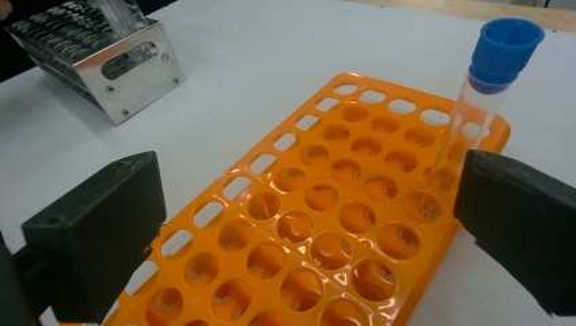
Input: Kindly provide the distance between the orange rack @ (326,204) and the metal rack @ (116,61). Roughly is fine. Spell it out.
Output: twenty-eight centimetres
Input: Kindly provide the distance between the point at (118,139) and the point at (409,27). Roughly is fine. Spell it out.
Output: thirty-six centimetres
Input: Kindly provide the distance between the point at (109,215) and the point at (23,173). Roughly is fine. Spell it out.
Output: thirty-three centimetres
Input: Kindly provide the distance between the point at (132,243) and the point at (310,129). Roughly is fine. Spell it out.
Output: fourteen centimetres
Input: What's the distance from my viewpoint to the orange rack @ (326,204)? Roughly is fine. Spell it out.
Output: sixteen centimetres
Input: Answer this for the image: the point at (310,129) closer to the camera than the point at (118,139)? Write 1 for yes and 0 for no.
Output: 1
